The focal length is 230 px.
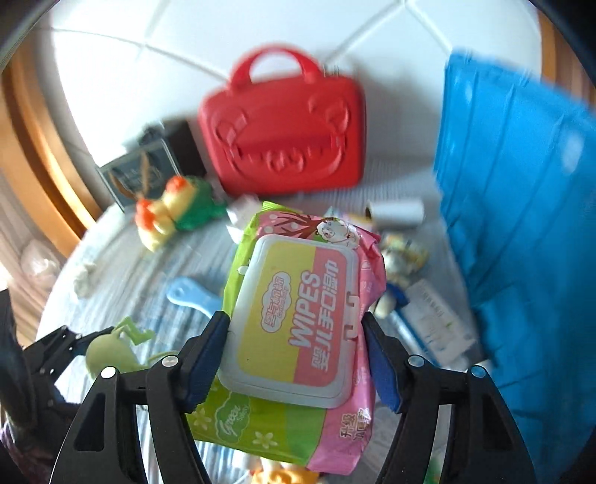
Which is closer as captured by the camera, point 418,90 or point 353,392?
point 353,392

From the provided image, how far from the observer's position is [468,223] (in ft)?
0.66

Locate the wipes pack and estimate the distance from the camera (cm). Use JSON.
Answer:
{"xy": [298, 317], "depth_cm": 10.3}

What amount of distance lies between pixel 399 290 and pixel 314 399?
0.21 meters

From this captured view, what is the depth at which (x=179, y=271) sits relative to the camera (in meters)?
0.38

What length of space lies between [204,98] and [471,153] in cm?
54.6

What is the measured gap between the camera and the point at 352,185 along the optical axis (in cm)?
42.3

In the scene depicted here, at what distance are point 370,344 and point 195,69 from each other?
599 millimetres

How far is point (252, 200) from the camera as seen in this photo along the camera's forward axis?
0.42 meters

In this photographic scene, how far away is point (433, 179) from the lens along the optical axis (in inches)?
17.91

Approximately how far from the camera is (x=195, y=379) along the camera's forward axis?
66 millimetres

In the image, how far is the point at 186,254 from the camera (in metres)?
0.40

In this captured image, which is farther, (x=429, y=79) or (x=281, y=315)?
(x=429, y=79)

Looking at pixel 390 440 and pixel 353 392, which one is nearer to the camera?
pixel 353 392

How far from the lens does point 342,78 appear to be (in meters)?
0.28

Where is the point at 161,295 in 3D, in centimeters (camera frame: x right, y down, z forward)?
(-23.0, 7.2, 34.6)

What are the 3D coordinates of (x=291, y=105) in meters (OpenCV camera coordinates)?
(-0.004, -0.233, 0.304)

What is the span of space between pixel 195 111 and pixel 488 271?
63.7 centimetres
